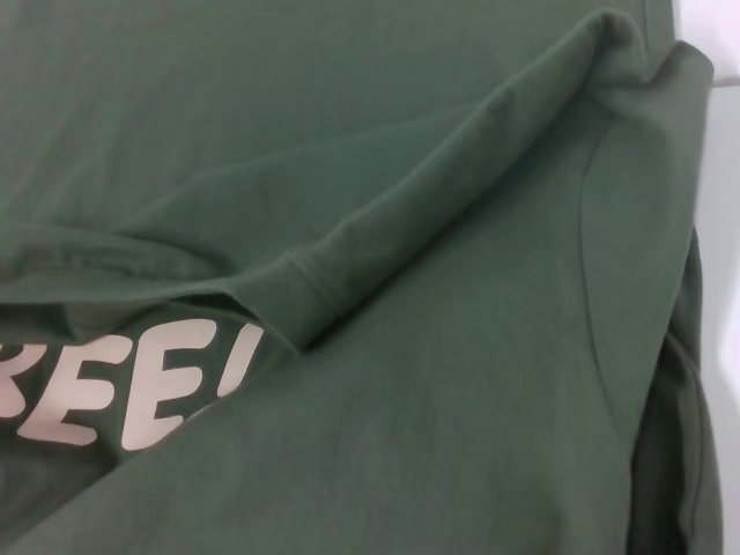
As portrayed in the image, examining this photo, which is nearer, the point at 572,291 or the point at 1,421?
the point at 572,291

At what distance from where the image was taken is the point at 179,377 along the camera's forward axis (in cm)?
28.1

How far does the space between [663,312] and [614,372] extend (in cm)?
2.7

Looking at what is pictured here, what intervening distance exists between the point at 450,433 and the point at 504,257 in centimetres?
6.9

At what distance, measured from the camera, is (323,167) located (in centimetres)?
30.9

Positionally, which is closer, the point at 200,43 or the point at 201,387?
the point at 201,387

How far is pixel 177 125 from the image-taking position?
1.158 ft

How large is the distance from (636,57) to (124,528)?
0.880 feet

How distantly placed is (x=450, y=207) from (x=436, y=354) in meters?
0.06

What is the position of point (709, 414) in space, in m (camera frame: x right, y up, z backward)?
(0.104, -0.042, -0.222)

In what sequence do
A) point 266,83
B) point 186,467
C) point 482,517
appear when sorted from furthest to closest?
point 266,83, point 186,467, point 482,517

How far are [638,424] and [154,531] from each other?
0.17 meters

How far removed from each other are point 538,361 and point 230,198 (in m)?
0.16

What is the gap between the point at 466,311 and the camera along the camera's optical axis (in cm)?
25.5

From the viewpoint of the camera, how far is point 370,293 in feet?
0.90

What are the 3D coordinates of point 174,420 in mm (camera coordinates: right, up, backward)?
(-78, -54, -272)

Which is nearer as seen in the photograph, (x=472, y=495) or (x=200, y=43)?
(x=472, y=495)

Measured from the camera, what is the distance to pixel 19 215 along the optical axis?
35.4 cm

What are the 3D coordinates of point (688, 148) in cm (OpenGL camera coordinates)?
(11.4, 4.8, -25.9)

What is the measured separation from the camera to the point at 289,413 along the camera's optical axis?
256mm

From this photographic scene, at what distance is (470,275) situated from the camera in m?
0.26

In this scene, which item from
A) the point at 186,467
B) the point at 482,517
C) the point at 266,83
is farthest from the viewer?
the point at 266,83

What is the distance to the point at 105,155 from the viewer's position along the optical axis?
14.07 inches
